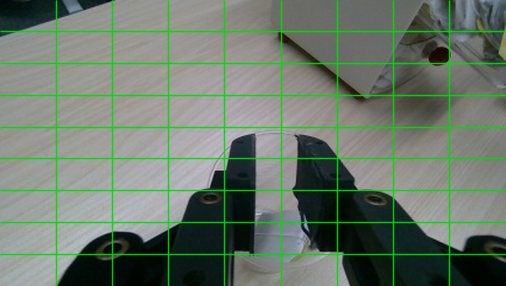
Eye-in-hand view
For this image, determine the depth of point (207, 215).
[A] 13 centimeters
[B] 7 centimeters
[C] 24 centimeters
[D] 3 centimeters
B
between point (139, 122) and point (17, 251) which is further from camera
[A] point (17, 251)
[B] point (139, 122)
B
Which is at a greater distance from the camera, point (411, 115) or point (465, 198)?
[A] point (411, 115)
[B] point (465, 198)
A
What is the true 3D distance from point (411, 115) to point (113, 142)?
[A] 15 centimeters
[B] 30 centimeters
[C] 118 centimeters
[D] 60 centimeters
B
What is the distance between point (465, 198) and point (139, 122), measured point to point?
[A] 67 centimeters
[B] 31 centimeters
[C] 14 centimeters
B
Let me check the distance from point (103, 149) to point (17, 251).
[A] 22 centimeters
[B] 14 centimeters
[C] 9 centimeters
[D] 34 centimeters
C
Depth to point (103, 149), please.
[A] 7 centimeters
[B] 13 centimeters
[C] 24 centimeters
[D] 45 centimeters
C
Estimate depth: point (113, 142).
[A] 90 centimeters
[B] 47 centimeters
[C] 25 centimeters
C
